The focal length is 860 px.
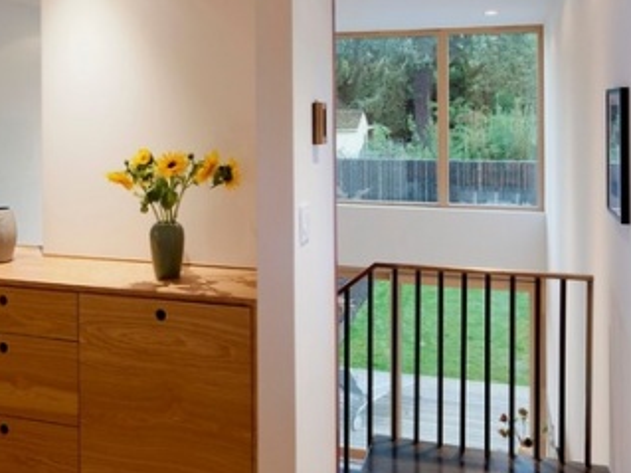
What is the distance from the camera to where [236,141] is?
3.07 meters

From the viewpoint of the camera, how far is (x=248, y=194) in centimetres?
310

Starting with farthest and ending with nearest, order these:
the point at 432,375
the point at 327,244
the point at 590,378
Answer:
the point at 432,375 → the point at 590,378 → the point at 327,244

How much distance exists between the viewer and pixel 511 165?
343 inches

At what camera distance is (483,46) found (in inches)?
337

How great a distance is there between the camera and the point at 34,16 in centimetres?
336

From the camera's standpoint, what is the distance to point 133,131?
10.4ft

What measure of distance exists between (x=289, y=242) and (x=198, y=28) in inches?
37.2

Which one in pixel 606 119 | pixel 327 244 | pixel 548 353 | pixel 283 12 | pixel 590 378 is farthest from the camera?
pixel 548 353

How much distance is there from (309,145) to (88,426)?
1197 mm

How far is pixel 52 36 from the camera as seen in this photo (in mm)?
3226

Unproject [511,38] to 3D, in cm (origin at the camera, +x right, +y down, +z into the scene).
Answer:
(185, -190, 848)

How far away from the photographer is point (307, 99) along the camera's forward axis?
2783 mm

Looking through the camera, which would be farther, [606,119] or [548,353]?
[548,353]

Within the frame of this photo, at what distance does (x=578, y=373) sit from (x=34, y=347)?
3760mm

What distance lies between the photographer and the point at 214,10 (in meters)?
3.05

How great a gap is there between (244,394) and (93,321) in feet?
1.84

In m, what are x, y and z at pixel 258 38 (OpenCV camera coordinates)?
(-0.17, -0.60, 2.59)

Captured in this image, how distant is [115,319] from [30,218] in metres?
0.90

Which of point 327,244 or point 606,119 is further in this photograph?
point 606,119

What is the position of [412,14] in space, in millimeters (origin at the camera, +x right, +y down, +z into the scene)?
(805, -1865, 7349)

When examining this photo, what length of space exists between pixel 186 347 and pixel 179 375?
96 millimetres

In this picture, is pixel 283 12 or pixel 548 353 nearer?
pixel 283 12
